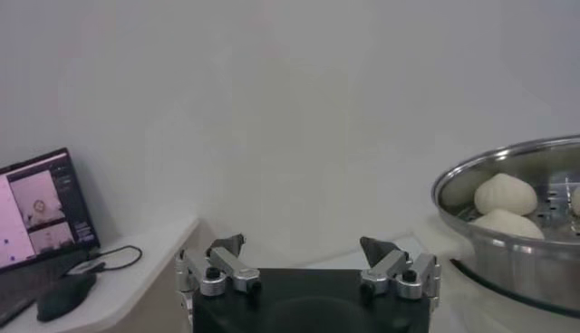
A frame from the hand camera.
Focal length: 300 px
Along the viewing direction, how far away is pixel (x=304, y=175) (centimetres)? Estimated at 70.9 centimetres.
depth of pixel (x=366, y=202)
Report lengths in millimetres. Somewhere near 716 millimetres.
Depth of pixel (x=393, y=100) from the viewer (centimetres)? Close to 66.0 centimetres.
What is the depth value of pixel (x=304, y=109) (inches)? About 26.6 inches from the camera.
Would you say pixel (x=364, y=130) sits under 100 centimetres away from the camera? Yes
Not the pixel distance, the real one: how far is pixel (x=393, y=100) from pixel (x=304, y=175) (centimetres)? 26.2 centimetres or so.
